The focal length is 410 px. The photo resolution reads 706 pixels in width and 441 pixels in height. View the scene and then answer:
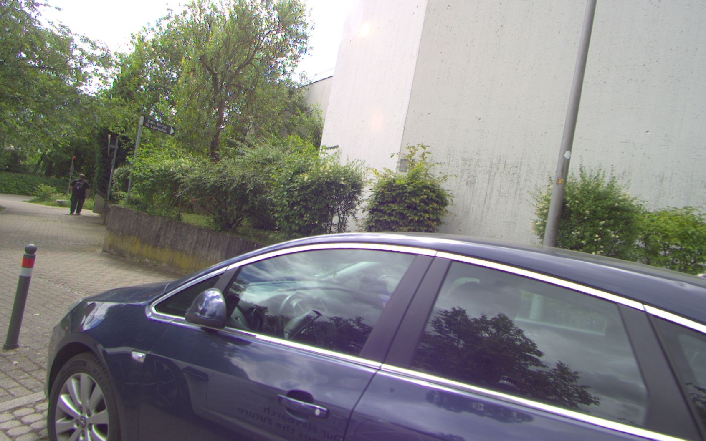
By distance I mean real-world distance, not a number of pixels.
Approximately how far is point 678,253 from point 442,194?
110 inches

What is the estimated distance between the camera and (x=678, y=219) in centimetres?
460

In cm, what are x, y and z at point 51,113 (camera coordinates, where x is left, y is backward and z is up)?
(728, -1016, 248)

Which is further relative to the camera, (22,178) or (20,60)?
(22,178)

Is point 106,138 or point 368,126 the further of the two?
point 106,138

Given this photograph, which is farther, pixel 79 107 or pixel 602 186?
pixel 79 107

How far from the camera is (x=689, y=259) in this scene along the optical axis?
445cm

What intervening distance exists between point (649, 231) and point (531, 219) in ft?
5.24

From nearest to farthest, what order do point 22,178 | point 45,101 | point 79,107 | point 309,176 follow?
point 309,176
point 79,107
point 45,101
point 22,178

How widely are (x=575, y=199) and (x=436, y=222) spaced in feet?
6.17

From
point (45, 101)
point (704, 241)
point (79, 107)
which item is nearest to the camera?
point (704, 241)

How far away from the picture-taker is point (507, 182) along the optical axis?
6299mm

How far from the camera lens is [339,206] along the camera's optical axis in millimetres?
6249

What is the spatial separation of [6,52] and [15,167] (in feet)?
84.1

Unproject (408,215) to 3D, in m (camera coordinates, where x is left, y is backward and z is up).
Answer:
(-0.78, -5.79, 0.07)

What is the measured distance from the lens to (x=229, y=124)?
13583mm

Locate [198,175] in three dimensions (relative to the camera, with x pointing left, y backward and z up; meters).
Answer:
(2.90, -7.86, 0.82)

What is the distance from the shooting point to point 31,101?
1003 cm

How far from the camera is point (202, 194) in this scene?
7.74 meters

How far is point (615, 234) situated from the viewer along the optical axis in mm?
4346

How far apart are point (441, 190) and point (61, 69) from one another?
1056cm

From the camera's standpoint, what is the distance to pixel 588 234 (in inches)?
175

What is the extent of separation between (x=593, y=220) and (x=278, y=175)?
510cm
